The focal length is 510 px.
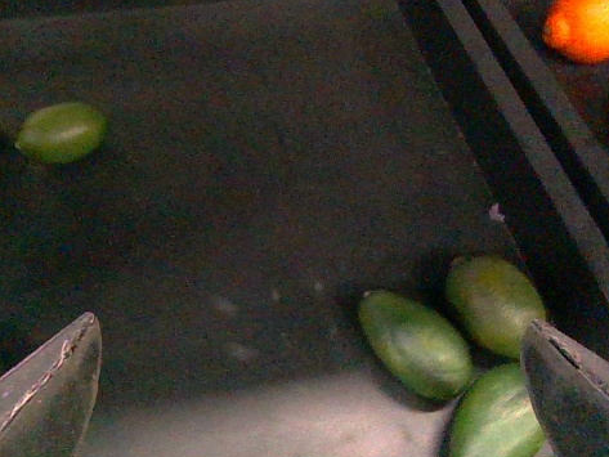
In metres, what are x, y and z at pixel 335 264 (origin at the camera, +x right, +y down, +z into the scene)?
(0.027, 0.032, 0.466)

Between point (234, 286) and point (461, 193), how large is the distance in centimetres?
24.5

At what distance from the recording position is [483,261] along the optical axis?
0.427 meters

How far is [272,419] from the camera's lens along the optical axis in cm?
39.1

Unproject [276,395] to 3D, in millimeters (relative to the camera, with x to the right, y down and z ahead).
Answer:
(-22, 130, 400)

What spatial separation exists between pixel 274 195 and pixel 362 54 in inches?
9.28

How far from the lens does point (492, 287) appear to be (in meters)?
0.405

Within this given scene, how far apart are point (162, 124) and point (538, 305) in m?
0.392

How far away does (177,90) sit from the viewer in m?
0.561

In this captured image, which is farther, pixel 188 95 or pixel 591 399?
pixel 188 95

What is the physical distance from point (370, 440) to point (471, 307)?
0.128 m

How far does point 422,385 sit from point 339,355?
7.1 centimetres

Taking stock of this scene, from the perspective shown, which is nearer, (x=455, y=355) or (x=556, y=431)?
(x=556, y=431)

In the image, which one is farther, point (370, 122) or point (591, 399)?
point (370, 122)

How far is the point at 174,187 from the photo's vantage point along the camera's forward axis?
49.4cm

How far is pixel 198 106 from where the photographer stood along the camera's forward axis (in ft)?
1.812

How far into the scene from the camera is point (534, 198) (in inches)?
17.79

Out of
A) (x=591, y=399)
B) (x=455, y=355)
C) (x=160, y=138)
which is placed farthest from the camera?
(x=160, y=138)

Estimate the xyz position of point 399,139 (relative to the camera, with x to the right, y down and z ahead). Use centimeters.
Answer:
(10.1, -9.5, 55.3)

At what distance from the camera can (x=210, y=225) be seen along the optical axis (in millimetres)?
476

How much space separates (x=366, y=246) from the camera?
478 millimetres

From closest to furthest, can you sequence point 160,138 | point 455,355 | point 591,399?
point 591,399, point 455,355, point 160,138

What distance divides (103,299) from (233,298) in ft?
0.365
